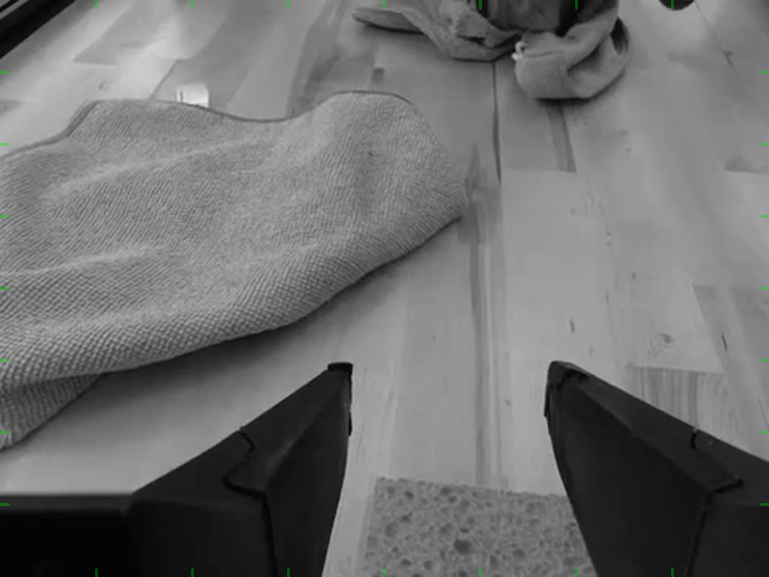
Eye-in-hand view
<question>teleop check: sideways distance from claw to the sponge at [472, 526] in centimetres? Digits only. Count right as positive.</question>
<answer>1.1</answer>
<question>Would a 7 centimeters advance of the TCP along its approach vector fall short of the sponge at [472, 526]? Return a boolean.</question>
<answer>false</answer>
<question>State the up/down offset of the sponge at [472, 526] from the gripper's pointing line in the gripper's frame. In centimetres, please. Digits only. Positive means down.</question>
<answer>6.6</answer>
